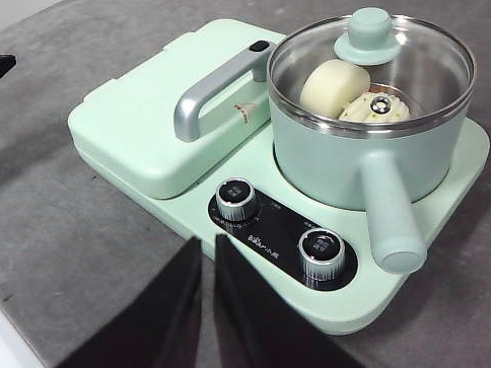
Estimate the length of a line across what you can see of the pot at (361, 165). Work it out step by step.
Physical span ≈ 14.6 cm
Edge pixels: (269, 108), (450, 158)
Span in the image = √((450 - 269)² + (158 - 108)²) = 188 px
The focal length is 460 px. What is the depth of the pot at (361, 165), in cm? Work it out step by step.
Depth = focal length × physical span / span in the image = 460 × 14.6 / 188 = 35.7 cm
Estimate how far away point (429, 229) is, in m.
0.351
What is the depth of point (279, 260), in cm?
34.9
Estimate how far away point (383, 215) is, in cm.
29.0
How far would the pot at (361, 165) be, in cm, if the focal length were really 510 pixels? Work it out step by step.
Depth = focal length × physical span / span in the image = 510 × 14.6 / 188 = 39.6 cm
